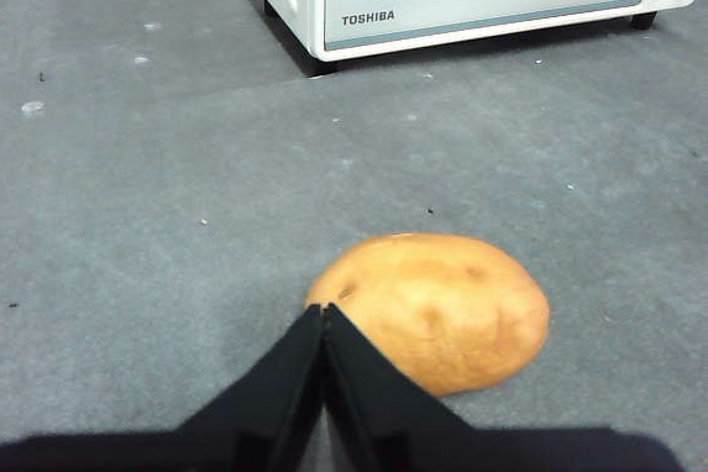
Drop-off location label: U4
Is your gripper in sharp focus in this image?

No, the gripper looks blurry and out of focus.

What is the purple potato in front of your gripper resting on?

The potato is actually yellowish-brown, not purple, and it rests on a grey surface.

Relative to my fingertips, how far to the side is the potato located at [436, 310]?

3.9 centimetres to the right

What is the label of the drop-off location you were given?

The drop-off location label is U4.

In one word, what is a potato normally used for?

Eating

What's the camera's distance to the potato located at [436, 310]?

about 19.4 centimetres

